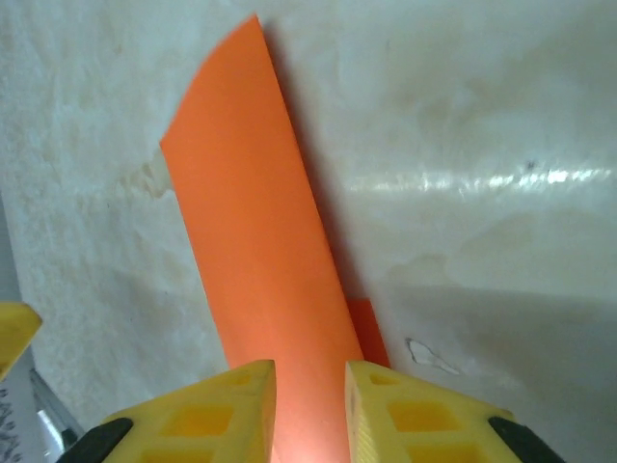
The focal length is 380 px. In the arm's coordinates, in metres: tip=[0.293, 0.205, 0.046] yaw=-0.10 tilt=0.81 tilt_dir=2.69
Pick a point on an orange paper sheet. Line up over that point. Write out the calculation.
Orange paper sheet: at (229, 147)
Spot straight below the gripper: (389, 333)
Error right in the picture ~ -0.064 m
Error up in the picture ~ 0.058 m
Picture right, in the arm's axes = (cos(yaw), sin(yaw)) = (cos(-0.10), sin(-0.10)) = (0.995, -0.100)
Picture up, in the arm's axes = (-sin(yaw), cos(yaw)) = (0.100, 0.995)
Move = error right * picture right + error up * picture up = -0.064 * (0.995, -0.100) + 0.058 * (0.100, 0.995) = (-0.058, 0.064) m
Goal = tip + move = (0.293, 0.205) + (-0.058, 0.064) = (0.235, 0.269) m
Distance to move = sqrt((-0.058)**2 + 0.064**2) = 0.086 m
Lined up before moving (within 0.02 m)? 0.086 >= 0.02, so no
